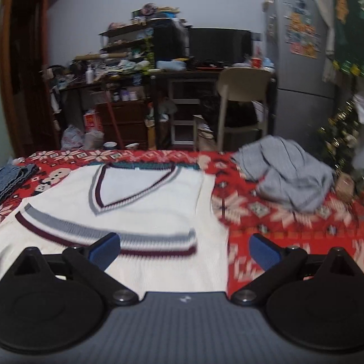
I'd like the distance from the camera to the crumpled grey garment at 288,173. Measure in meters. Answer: 0.392
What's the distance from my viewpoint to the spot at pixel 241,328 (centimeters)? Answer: 4.2
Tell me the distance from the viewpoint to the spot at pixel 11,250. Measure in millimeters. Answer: 237
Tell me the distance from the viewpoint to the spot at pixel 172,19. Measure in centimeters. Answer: 133.5
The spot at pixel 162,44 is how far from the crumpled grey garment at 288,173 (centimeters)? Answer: 152.5
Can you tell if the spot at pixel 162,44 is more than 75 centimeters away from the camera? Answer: Yep.
